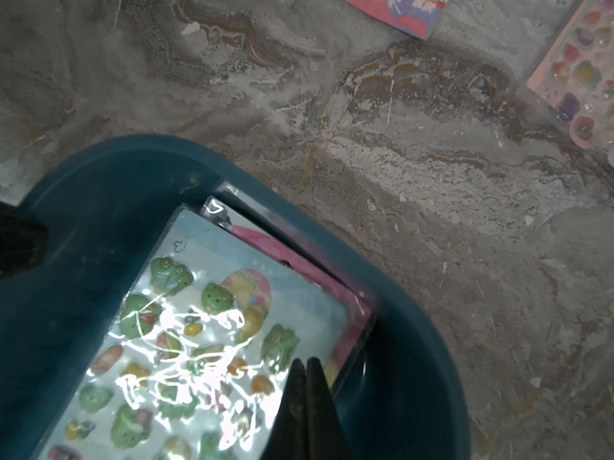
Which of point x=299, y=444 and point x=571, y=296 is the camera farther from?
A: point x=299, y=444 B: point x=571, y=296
B
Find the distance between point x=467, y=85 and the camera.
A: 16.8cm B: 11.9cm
A
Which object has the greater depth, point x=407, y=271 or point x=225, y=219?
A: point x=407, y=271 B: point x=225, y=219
A
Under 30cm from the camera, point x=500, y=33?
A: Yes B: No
A
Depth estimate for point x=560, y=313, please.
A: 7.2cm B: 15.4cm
B
